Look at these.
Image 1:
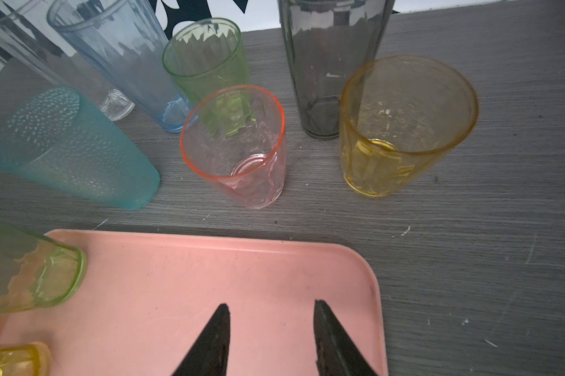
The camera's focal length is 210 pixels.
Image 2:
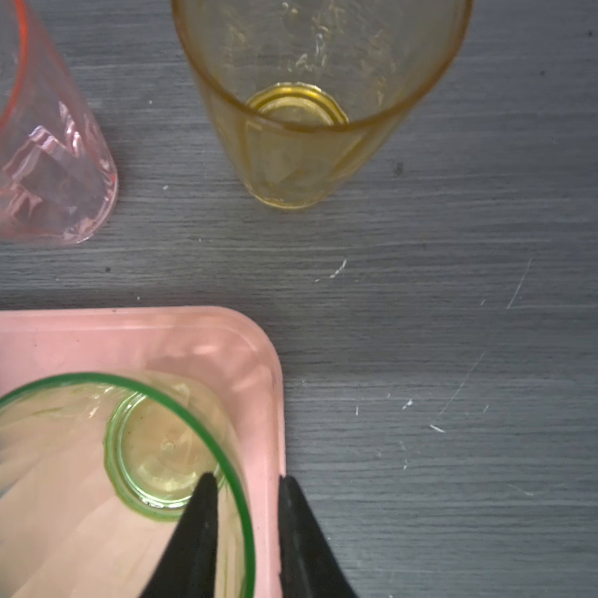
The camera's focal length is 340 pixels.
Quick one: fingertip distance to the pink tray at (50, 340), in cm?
13.4

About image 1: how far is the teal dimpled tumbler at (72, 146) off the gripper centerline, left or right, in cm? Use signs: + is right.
-15.3

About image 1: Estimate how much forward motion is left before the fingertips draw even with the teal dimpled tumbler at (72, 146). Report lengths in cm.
9.9

